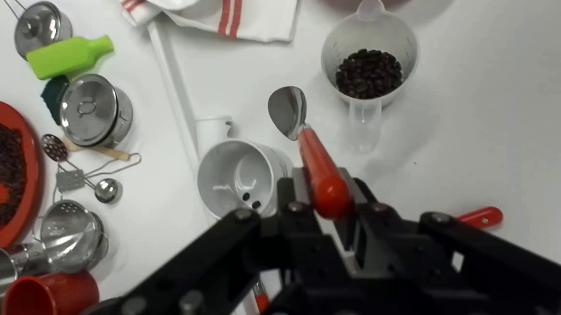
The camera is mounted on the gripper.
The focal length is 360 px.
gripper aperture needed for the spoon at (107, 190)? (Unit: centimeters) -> about 3.8 cm
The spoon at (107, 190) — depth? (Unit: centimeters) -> about 50.8 cm
